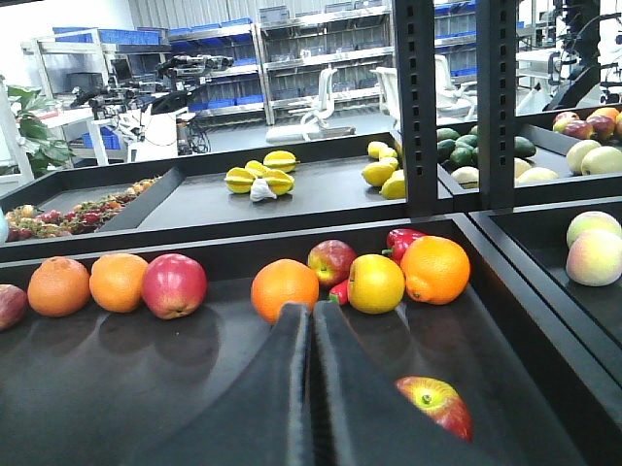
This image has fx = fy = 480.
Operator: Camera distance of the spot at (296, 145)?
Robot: approx. 61.7 inches
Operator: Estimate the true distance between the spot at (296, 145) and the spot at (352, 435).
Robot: approx. 60.1 inches
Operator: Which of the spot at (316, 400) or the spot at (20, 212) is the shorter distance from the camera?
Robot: the spot at (316, 400)
